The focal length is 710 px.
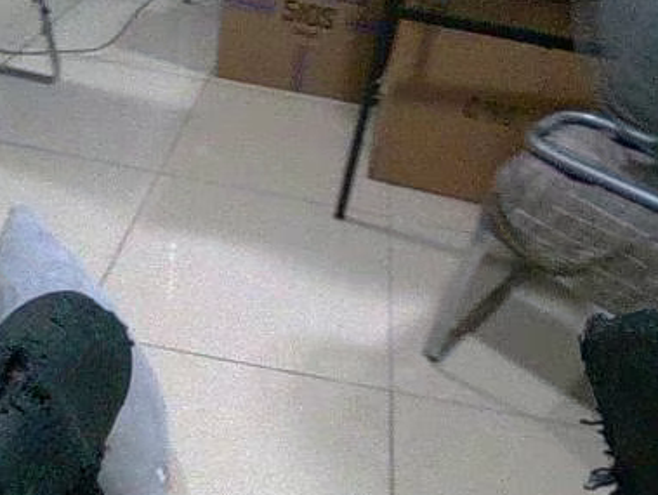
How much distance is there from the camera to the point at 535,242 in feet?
3.331

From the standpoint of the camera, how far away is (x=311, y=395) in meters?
1.164

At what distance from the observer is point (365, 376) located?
121.9 centimetres

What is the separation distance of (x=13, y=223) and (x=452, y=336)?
82.2 cm

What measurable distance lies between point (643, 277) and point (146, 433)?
675 mm

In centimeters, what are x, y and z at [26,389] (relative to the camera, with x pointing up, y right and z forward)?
(-1.5, -3.2, 7.2)

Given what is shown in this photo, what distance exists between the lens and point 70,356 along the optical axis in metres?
0.082

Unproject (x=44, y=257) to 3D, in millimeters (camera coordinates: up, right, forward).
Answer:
(-12, -320, 783)

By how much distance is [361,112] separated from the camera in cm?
146.5

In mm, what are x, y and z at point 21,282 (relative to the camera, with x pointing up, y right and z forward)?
(-38, -330, 746)

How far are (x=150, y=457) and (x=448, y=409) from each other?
535 millimetres

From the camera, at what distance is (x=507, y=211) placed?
1.032m

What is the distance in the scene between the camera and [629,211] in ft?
3.215

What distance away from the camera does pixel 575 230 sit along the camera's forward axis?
0.986 metres

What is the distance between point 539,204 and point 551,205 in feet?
0.054

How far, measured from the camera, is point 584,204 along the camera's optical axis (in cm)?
99.0
